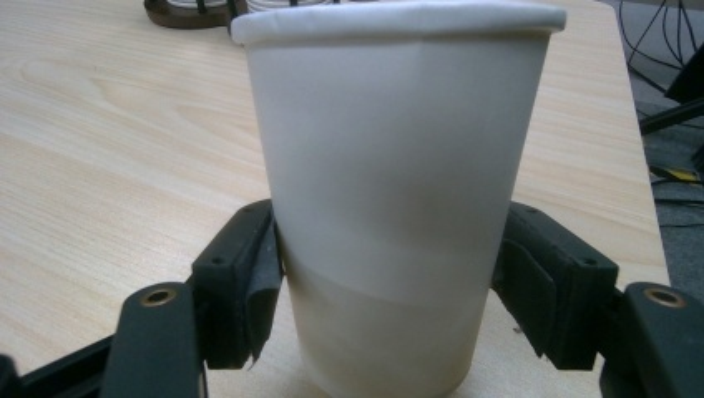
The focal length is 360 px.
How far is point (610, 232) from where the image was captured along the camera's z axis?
162mm

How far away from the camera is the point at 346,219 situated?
0.204 feet

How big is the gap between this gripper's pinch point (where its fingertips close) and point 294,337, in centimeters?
5.5

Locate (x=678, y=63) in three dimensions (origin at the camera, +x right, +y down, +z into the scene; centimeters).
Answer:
(116.1, -48.5, 127.1)

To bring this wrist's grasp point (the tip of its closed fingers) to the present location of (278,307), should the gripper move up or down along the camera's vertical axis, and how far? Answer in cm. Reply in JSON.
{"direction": "down", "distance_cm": 3.3}

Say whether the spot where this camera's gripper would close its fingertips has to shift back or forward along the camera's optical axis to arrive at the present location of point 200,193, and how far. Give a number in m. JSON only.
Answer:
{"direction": "forward", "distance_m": 0.069}

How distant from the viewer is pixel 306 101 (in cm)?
5.6

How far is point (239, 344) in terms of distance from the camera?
0.220ft

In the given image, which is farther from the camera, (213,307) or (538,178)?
(538,178)

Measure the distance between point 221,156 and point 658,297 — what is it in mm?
191

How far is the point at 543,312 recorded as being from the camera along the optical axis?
0.072m

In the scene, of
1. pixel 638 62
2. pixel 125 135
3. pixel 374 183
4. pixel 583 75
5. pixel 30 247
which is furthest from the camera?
pixel 638 62

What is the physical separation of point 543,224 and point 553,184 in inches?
4.79

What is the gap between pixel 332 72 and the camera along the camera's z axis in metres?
0.052

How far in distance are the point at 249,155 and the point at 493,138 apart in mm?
164

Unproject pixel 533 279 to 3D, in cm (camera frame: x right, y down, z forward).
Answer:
(3.8, 1.6, 7.5)

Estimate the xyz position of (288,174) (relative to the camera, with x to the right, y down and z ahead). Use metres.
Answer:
(-0.011, -0.005, 0.065)

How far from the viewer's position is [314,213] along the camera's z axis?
65 millimetres

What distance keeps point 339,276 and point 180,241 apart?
0.389 ft

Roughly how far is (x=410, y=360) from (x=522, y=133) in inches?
1.98

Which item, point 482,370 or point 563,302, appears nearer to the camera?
point 563,302

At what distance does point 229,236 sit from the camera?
74 mm

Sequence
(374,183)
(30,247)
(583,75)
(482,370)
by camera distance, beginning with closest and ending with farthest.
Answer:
(374,183), (482,370), (30,247), (583,75)

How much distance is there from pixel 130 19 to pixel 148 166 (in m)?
0.239

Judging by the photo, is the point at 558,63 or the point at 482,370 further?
the point at 558,63

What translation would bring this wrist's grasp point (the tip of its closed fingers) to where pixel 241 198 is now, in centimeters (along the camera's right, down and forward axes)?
(-6.3, -0.9, 6.6)

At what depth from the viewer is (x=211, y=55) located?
0.943 ft
